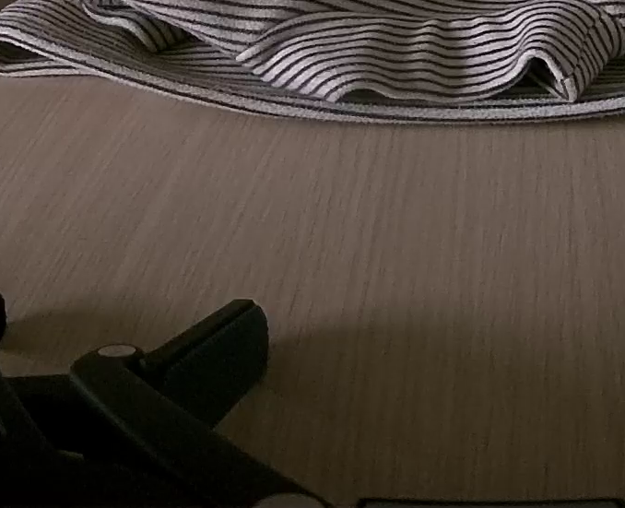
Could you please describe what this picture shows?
The picture shows a dark gripper at the lower left above a wood-grain surface, with a striped cloth lying along the far side.
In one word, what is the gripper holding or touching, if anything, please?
Nothing
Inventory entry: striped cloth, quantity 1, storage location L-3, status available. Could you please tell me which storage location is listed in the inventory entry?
The listed storage location is L-3.
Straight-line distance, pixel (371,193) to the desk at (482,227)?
Close to 1.3 in.
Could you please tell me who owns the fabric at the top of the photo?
I'm sorry, but I can't tell who owns it from the photo.
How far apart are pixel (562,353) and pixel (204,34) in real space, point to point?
About 5.8 in apart.
